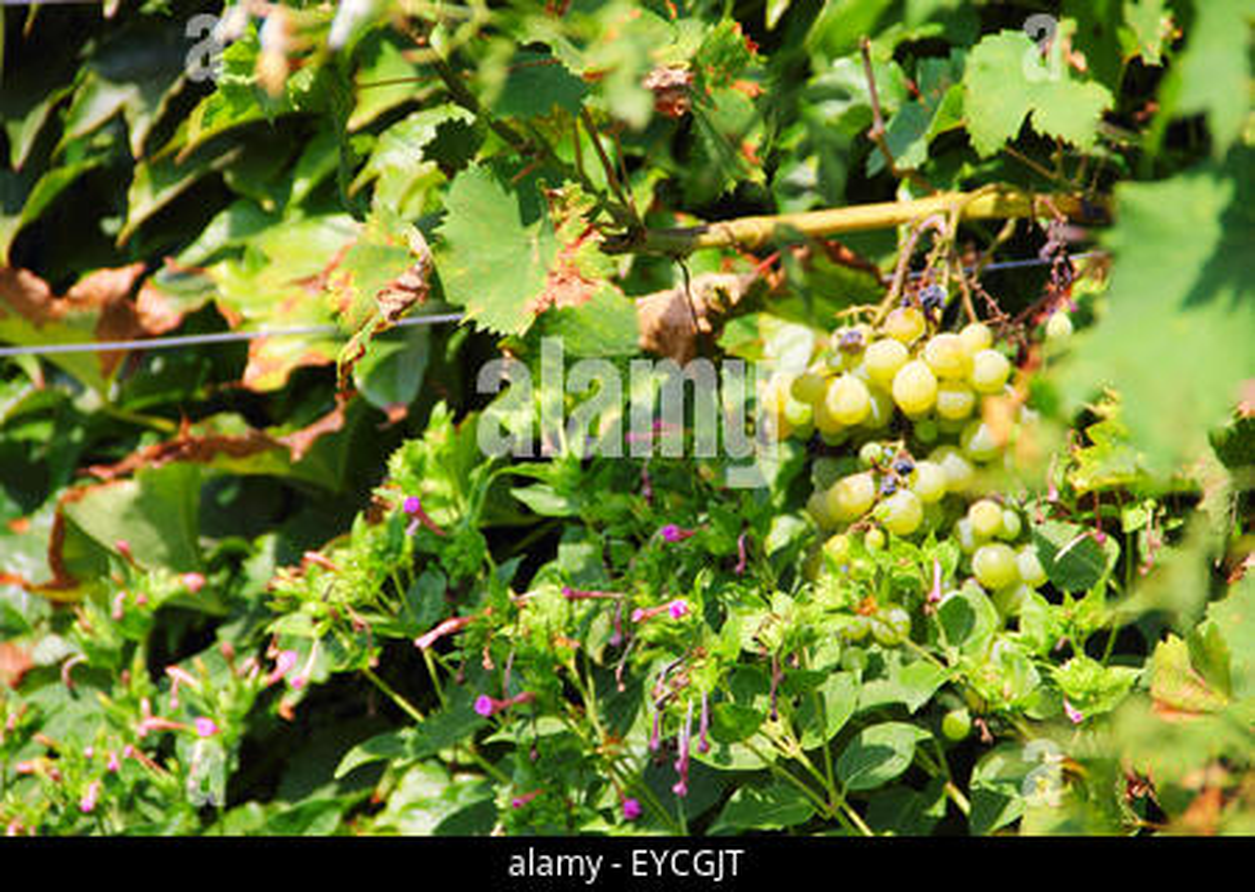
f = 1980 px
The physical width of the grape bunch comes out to 4 inches.
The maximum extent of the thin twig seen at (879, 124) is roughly 3 inches.
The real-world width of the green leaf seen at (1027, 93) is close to 2 inches.
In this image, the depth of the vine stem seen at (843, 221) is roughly 33 inches.
